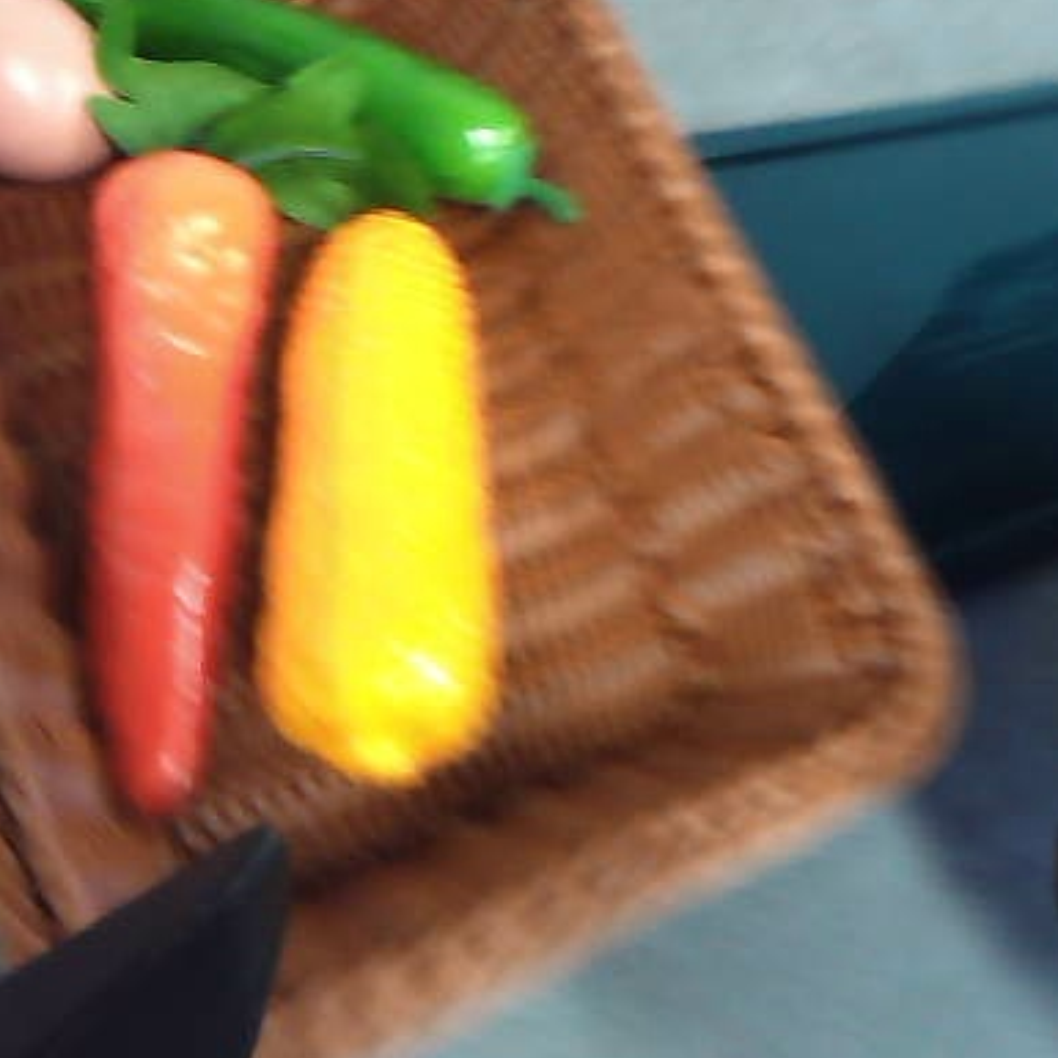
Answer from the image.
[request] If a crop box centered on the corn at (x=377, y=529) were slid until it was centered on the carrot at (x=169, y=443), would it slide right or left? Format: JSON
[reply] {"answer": "left"}
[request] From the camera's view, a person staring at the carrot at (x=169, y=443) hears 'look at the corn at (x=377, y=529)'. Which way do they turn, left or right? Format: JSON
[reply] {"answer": "right"}
